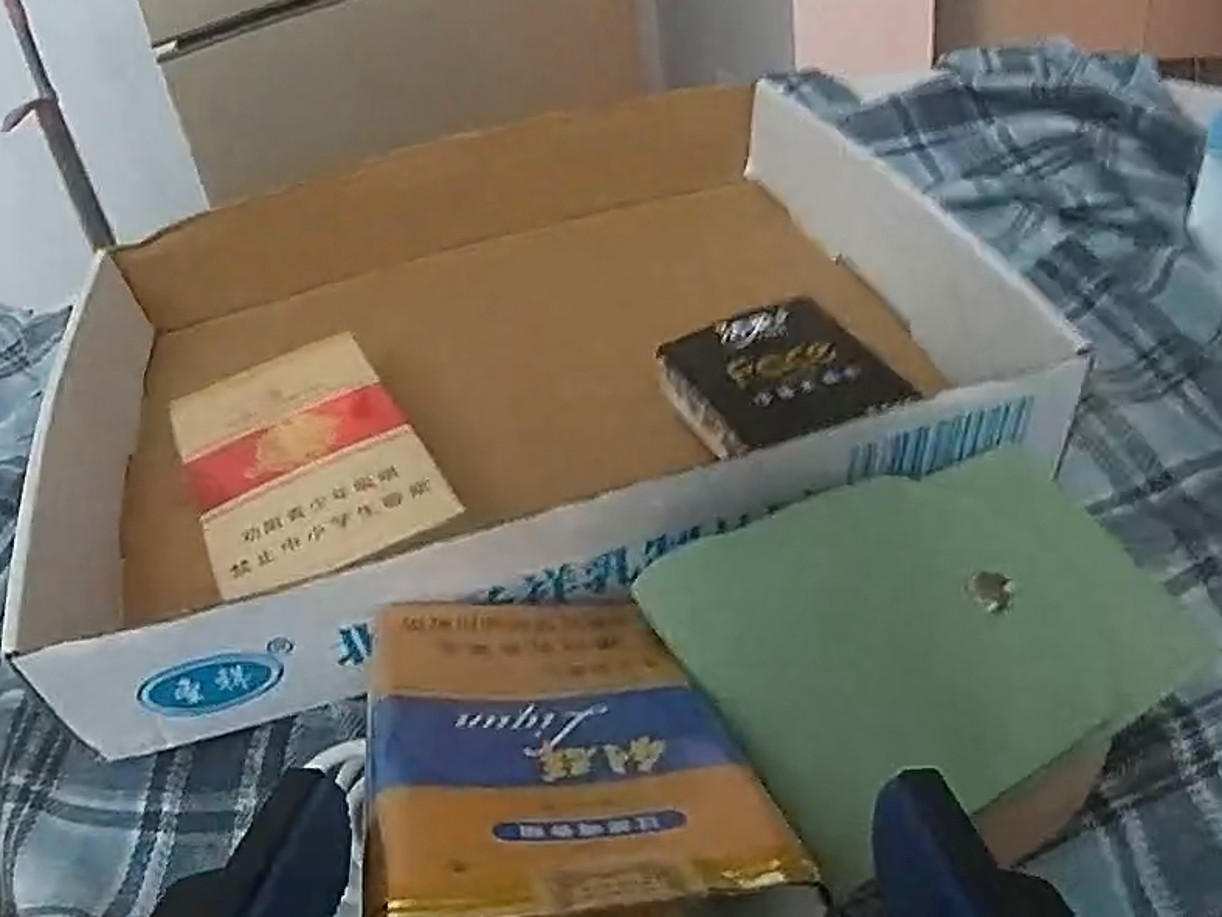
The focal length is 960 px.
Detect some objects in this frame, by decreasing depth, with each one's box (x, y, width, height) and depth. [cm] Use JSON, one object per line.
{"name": "black small box", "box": [658, 296, 260, 162], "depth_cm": 22.4}
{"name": "white cardboard box", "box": [5, 87, 1082, 672], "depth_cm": 22.2}
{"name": "green paper sheet", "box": [634, 447, 580, 451], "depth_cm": 16.3}

